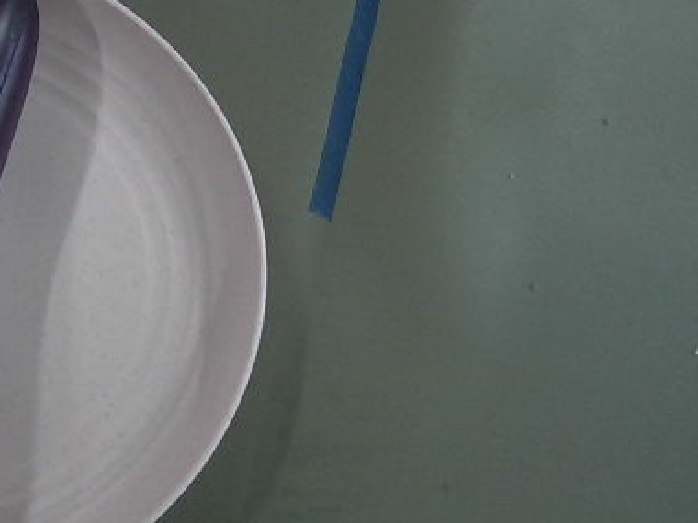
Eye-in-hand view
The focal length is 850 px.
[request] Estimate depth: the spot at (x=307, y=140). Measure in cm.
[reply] ~34.6 cm
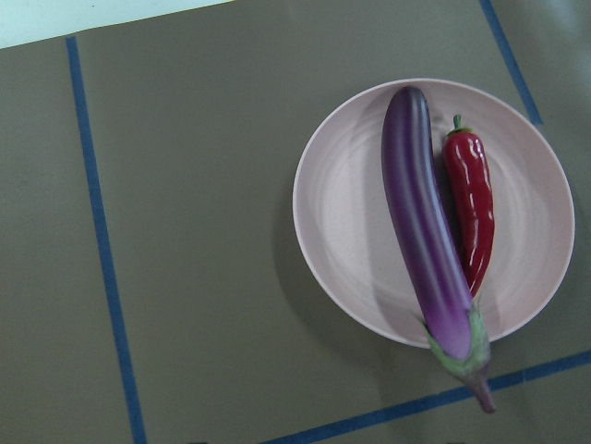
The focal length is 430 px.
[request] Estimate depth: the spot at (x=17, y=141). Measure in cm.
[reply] ~38.5 cm
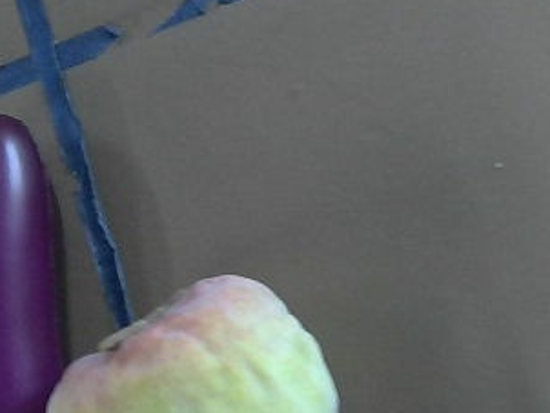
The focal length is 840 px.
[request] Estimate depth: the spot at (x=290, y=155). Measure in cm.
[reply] ~28.0 cm
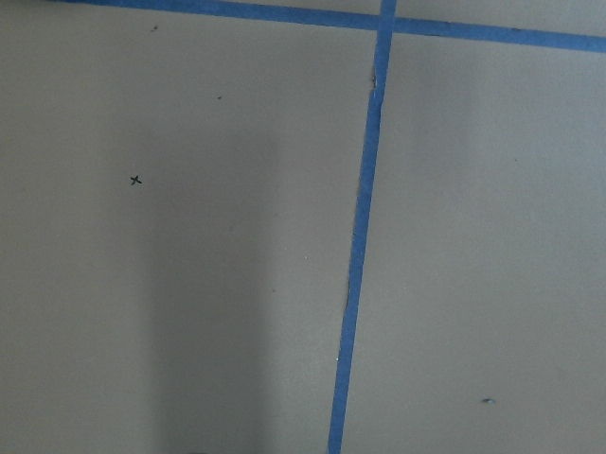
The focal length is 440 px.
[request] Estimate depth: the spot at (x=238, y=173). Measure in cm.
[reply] ~31.3 cm
